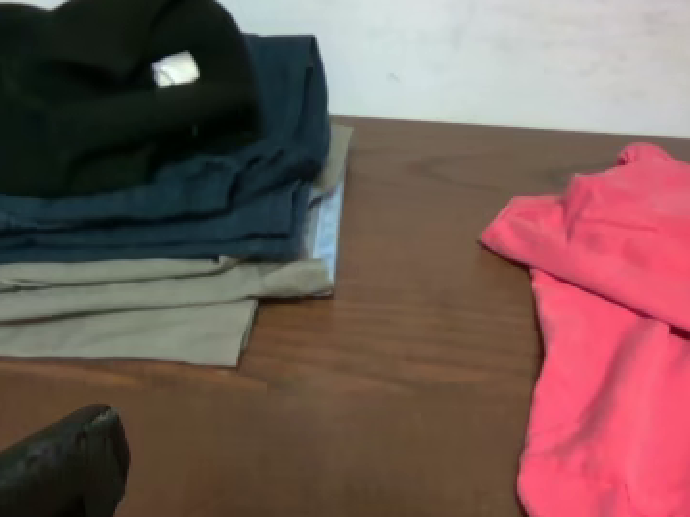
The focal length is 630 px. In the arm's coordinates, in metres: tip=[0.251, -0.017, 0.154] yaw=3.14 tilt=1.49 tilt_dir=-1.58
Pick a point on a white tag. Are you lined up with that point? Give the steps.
White tag: pixel (175, 72)
Where the gripper would land if it went straight down: below the image
Offset right in the image ≈ -0.161 m
Offset up in the image ≈ 0.344 m
Image right, in the arm's axes = (cos(yaw), sin(yaw)) = (cos(3.14), sin(3.14)) = (-1.000, 0.002)
Image up, in the arm's axes = (-sin(yaw), cos(yaw)) = (-0.002, -1.000)
Move = offset right × image right + offset up × image up = -0.161 × (-1.000, 0.002) + 0.344 × (-0.002, -1.000) = (0.160, -0.344) m
Goal = tip + move = (0.251, -0.017) + (0.160, -0.344) = (0.411, -0.361) m
Length of the move = √(0.160² + (-0.344)²) = 0.379 m
Lined up (within 0.02 m)? 0.379 ≥ 0.02, so no
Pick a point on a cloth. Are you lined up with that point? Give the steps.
Cloth: pixel (8, 102)
Where the gripper would land if it went straight down: below the image
Offset right in the image ≈ -0.237 m
Offset up in the image ≈ 0.281 m
Image right, in the arm's axes = (cos(yaw), sin(yaw)) = (cos(3.14), sin(3.14)) = (-1.000, 0.002)
Image up, in the arm's axes = (-sin(yaw), cos(yaw)) = (-0.002, -1.000)
Move = offset right × image right + offset up × image up = -0.237 × (-1.000, 0.002) + 0.281 × (-0.002, -1.000) = (0.236, -0.281) m
Goal = tip + move = (0.251, -0.017) + (0.236, -0.281) = (0.487, -0.298) m
Length of the move = √(0.236² + (-0.281)²) = 0.367 m
Lined up (within 0.02 m)? 0.367 ≥ 0.02, so no
